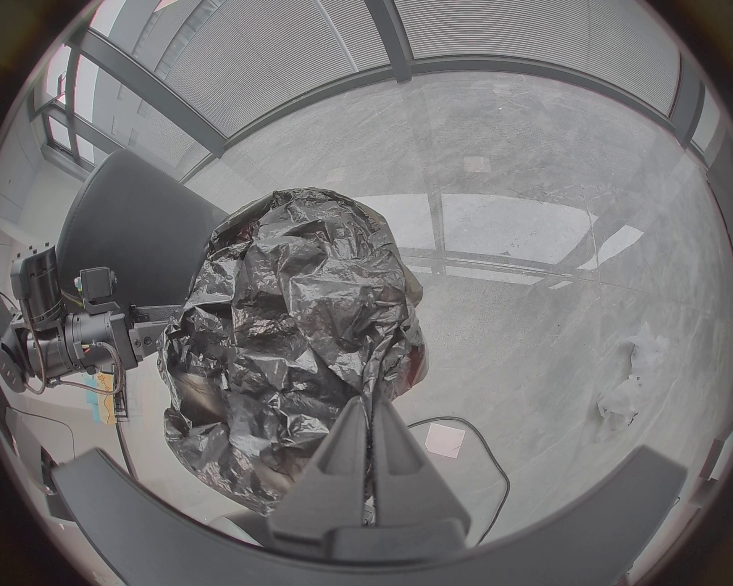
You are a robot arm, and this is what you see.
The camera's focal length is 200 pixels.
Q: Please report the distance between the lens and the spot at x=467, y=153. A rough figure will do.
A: 15 in
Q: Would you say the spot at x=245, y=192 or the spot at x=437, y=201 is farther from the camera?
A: The spot at x=245, y=192
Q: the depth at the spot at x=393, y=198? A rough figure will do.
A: 16 in
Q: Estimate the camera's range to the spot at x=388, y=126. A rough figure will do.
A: 20 in
